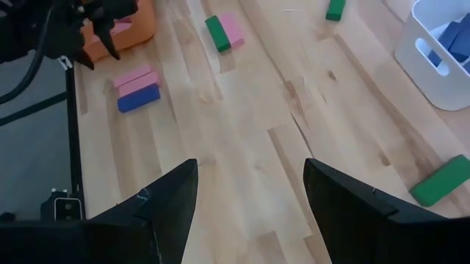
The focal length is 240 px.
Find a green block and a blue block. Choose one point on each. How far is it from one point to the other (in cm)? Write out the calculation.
Green block: pixel (451, 175), depth ≈ 28.0 cm
Blue block: pixel (145, 95), depth ≈ 42.1 cm
Gap in the image plane ≈ 42.8 cm
Depth gap = 42.1 - 28.0 = 14.1 cm
Total distance = √(gap in the image plane² + depth gap²) = √(42.8² + 14.1²) = 45.1 cm
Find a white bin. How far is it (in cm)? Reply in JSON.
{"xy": [443, 81], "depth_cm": 28.8}
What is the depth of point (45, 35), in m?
0.254
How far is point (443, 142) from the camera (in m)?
0.306
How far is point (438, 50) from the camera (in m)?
0.274
